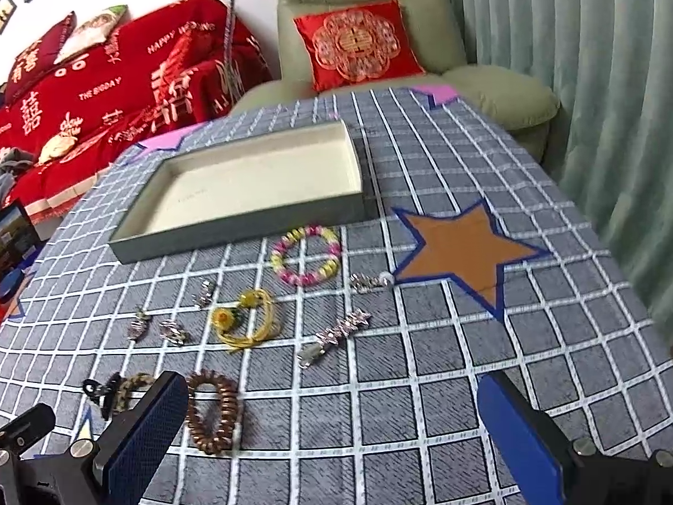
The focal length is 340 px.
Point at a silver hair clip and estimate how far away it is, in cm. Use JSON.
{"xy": [329, 338], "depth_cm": 24.5}
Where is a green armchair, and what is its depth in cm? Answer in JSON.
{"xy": [512, 98], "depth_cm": 76.0}
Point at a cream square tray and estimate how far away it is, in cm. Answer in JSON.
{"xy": [279, 181], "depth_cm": 41.3}
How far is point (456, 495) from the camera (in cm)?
15.8
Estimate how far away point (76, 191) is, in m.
1.154
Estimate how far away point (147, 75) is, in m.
1.358
